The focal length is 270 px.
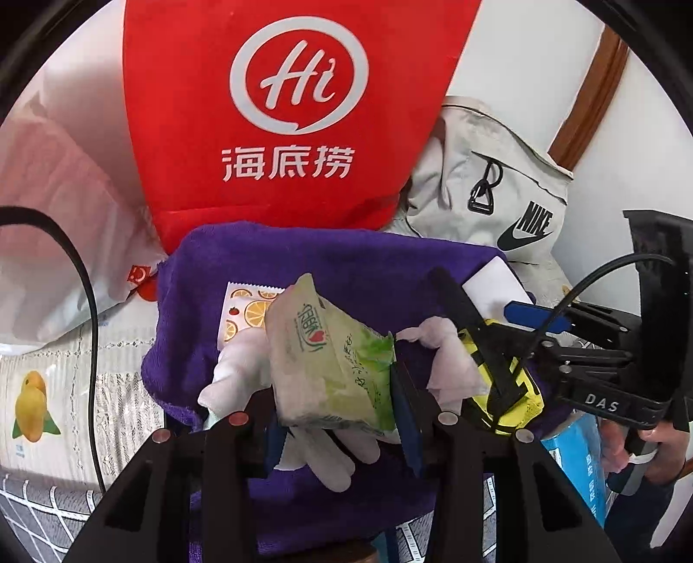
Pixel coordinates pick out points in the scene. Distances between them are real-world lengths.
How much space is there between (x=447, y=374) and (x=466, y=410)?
42 mm

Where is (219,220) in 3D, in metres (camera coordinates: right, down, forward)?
(-0.099, -0.065, 0.192)

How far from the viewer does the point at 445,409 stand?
154 millimetres

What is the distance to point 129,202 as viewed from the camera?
157 millimetres

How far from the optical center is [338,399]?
0.078 metres

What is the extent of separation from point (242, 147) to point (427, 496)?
9.72 inches

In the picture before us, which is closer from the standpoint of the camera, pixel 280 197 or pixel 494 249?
pixel 280 197

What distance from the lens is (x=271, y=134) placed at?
5.76 inches

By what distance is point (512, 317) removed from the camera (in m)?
0.189

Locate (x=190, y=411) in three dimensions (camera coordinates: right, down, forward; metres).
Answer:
(-0.078, 0.057, 0.113)

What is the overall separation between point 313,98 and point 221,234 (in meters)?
0.120

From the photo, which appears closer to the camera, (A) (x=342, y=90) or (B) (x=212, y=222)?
(A) (x=342, y=90)

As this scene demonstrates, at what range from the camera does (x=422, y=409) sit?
0.077 m

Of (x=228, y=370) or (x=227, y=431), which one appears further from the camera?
(x=228, y=370)

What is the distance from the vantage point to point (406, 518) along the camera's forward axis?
4.16 inches

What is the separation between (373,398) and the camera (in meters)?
0.090

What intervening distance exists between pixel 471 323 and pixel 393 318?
0.216ft
